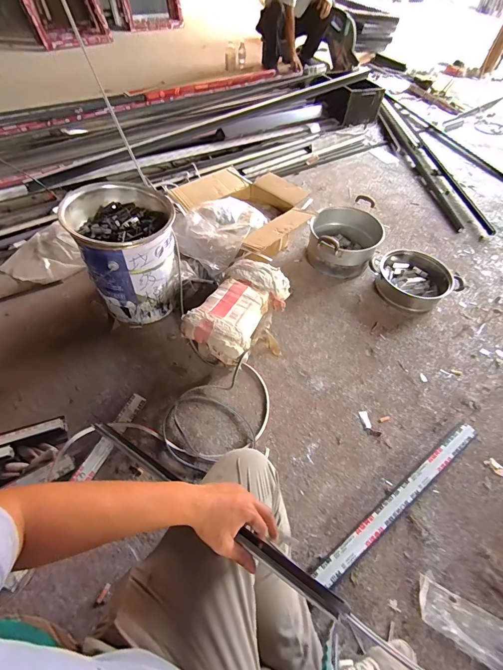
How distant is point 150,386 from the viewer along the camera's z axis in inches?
39.92

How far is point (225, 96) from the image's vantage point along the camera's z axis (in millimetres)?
2255

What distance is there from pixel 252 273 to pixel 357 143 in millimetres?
1689

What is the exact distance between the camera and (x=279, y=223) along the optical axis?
125.6 cm

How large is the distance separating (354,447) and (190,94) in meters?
2.44

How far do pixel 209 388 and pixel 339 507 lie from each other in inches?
19.28

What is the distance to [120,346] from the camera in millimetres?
1081

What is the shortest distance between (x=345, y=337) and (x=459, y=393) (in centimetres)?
39.9

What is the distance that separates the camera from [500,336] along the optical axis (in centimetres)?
123.1

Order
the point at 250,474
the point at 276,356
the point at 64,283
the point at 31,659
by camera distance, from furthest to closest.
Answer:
1. the point at 64,283
2. the point at 276,356
3. the point at 250,474
4. the point at 31,659

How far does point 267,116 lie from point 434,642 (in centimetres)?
247.7

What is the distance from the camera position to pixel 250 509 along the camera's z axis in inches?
19.41

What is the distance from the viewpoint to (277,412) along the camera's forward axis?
3.273 feet

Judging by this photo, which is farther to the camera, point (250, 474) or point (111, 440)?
point (111, 440)

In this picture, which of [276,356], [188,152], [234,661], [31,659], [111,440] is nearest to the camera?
[31,659]

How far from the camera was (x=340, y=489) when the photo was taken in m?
0.89

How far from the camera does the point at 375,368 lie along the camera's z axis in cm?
110.8

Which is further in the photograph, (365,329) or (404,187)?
(404,187)

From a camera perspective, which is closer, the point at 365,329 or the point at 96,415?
the point at 96,415

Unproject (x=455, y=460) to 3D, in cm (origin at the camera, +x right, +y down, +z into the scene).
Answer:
(57.7, 35.7, 93.5)

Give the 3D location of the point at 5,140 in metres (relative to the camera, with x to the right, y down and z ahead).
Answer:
(-1.314, -1.042, 1.765)

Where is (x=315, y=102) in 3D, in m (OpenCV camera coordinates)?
(0.447, -1.630, 2.317)

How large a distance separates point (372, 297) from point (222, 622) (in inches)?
44.70
